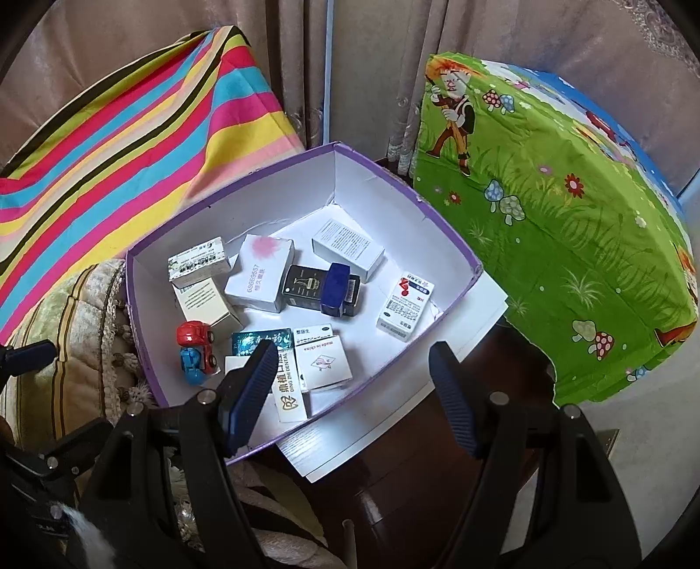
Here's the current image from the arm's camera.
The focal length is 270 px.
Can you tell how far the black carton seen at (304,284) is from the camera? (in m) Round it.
About 0.29 meters.

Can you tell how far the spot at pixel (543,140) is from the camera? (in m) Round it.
About 0.30 meters.

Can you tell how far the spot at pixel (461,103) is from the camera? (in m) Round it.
About 0.39 meters.

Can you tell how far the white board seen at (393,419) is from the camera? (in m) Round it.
About 0.25 meters.

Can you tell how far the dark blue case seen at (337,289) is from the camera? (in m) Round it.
About 0.26 meters.

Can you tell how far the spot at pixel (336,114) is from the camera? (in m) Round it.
About 0.76 meters.

